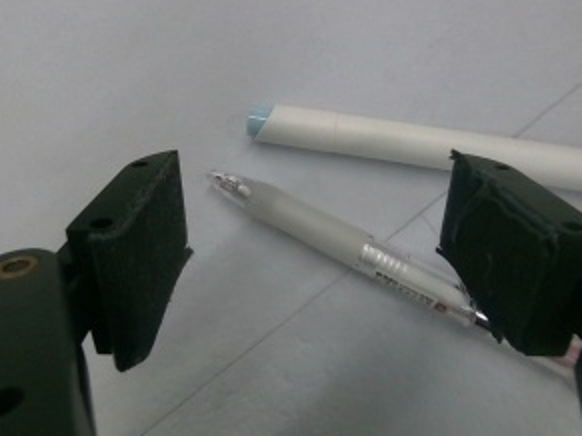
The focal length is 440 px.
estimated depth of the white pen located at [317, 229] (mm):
133
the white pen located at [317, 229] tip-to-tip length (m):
0.091
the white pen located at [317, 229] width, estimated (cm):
1.1
